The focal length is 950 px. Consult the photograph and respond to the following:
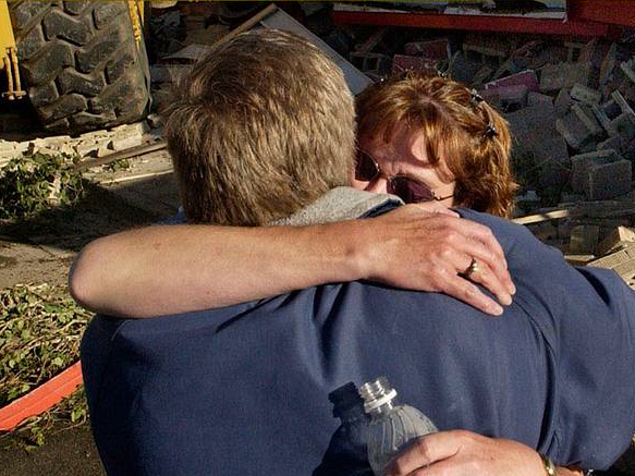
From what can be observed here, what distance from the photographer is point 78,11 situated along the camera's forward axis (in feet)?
23.0

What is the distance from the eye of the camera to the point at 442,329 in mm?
1265

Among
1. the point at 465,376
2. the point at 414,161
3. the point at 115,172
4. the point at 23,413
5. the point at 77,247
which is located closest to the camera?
the point at 465,376

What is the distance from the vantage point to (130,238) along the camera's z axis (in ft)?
5.00

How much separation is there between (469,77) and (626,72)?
6.46ft

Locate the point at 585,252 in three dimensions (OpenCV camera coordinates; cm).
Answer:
(149, 8, 520)

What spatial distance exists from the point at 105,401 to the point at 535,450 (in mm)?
612

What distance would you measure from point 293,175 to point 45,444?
10.6ft

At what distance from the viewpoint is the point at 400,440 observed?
124cm

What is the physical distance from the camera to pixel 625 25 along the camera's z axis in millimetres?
7175

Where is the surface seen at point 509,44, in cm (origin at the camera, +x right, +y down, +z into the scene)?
(175, -177, 842)

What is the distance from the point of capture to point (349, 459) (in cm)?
129

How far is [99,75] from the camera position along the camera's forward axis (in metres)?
7.21

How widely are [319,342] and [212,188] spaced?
306 mm

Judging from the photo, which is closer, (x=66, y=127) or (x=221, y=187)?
(x=221, y=187)

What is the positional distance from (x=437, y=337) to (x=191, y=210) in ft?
1.48

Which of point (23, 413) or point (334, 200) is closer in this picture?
point (334, 200)

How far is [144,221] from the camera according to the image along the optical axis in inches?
274

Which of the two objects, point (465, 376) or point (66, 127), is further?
point (66, 127)

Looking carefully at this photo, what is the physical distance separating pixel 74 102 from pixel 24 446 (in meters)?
3.56

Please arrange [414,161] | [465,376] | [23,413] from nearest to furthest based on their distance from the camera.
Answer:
[465,376]
[414,161]
[23,413]

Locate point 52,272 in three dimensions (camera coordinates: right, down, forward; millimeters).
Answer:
(-1612, 197, 6084)

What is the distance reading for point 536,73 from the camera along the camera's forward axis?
7861 millimetres
